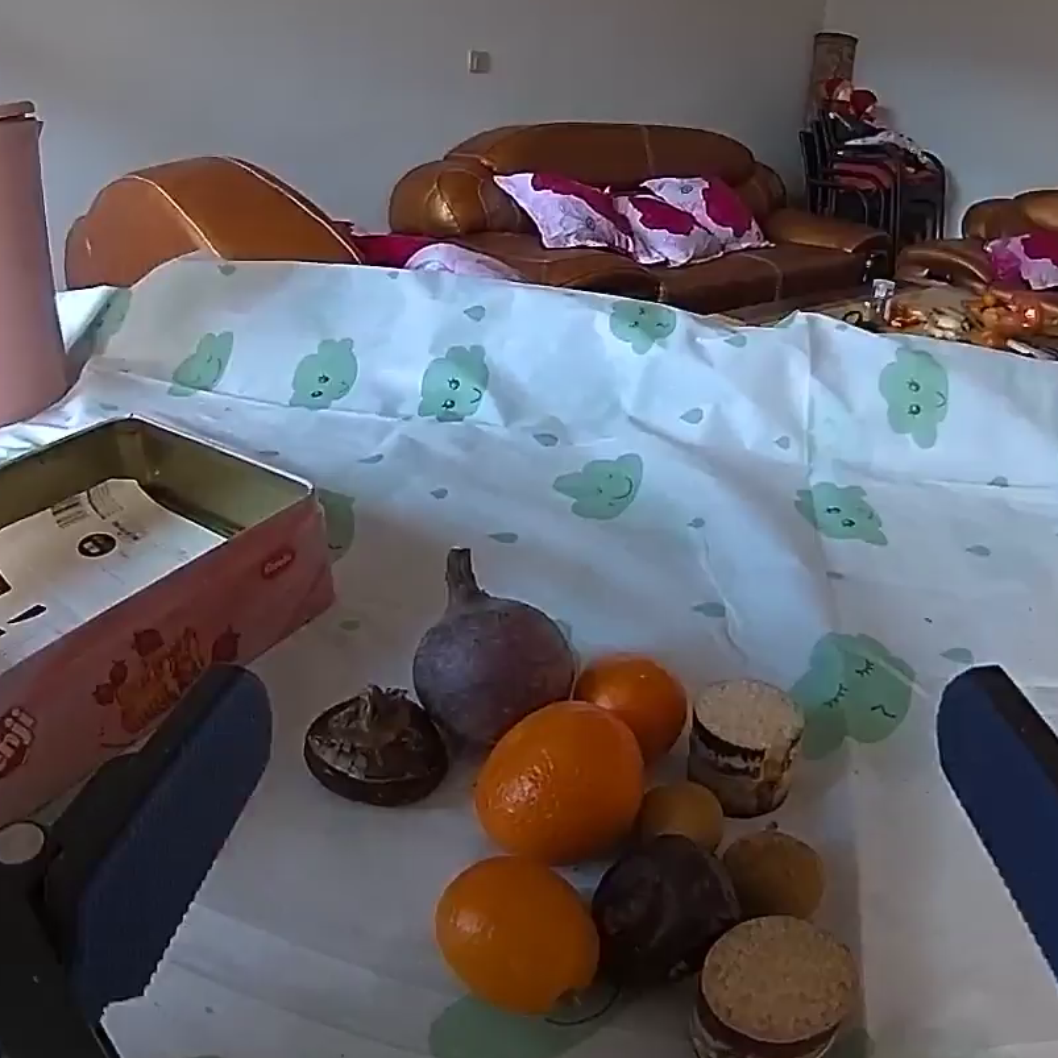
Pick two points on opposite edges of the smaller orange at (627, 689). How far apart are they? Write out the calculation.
Physical size: about 3.4 cm
Edge pixels: (596, 660), (678, 737)
Apparent size = sqrt((678 - 596)^2 + (737 - 660)^2) = 112 px
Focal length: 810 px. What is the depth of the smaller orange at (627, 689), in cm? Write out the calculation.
Depth = focal length * physical size / apparent size = 810 * 3.4 / 112 = 24.6 cm
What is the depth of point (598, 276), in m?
2.397
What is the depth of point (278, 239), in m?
1.324
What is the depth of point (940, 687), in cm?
26.7
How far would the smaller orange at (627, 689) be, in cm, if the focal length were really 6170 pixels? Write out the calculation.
Depth = focal length * physical size / apparent size = 6170 * 3.4 / 112 = 187.3 cm
